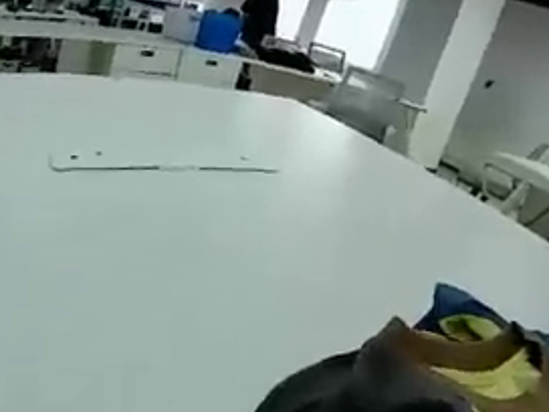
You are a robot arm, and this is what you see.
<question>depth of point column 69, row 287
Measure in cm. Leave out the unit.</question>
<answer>25</answer>
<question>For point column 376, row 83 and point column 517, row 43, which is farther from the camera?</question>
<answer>point column 517, row 43</answer>
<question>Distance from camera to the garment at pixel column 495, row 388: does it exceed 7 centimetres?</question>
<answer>Yes</answer>
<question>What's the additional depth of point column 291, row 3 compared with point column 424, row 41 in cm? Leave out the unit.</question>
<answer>224</answer>
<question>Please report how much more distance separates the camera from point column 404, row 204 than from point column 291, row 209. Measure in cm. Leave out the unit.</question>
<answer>13</answer>
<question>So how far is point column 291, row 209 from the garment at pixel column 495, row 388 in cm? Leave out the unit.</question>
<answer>32</answer>
